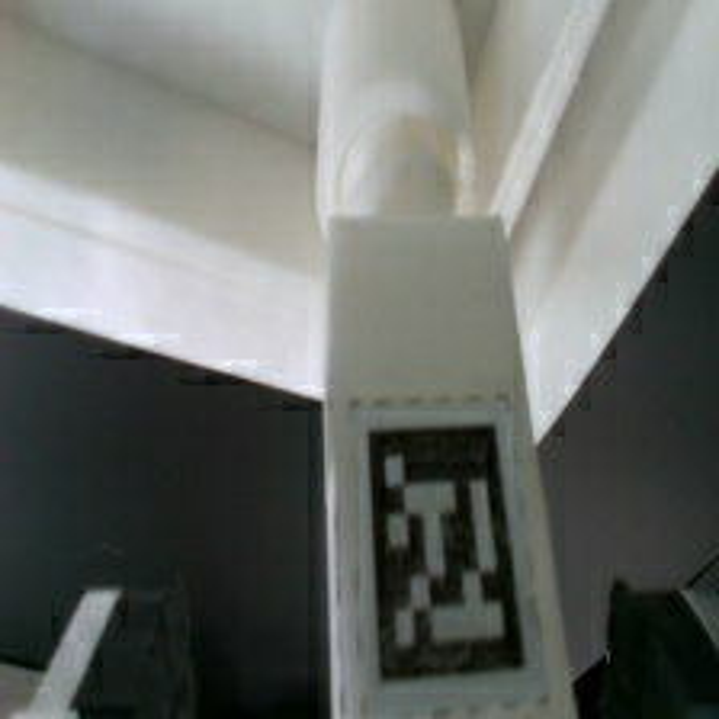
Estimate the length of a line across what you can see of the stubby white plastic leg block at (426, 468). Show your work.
Actual span ~ 3.1 cm
Endpoints: (330, 471), (535, 466)
Apparent span = sqrt((535 - 330)**2 + (471 - 466)**2) = 205 px
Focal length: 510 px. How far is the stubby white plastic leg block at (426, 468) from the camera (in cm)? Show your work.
Depth = focal length * actual span / apparent span = 510 * 3.1 / 205 = 7.7 cm
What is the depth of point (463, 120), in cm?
10.2
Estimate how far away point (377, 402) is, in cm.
7.8
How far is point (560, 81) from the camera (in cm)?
9.3
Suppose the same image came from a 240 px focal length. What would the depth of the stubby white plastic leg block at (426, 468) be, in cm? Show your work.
Depth = focal length * actual span / apparent span = 240 * 3.1 / 205 = 3.6 cm
